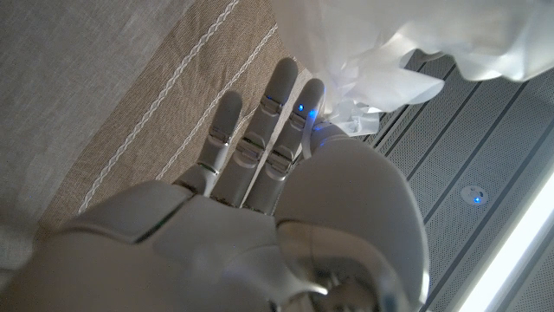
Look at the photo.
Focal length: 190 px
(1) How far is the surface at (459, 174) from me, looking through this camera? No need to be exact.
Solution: About 119 centimeters
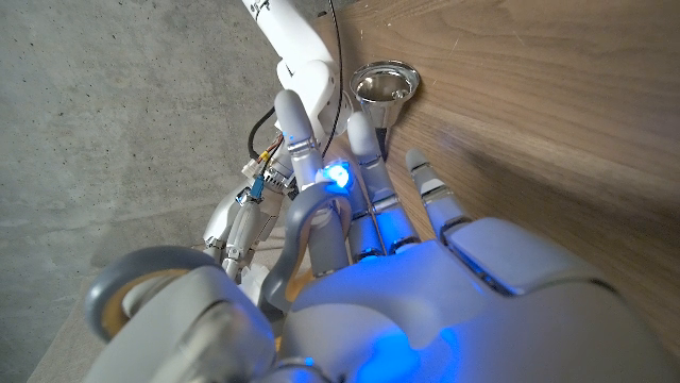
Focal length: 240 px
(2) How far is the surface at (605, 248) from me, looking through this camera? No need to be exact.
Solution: About 14 centimeters
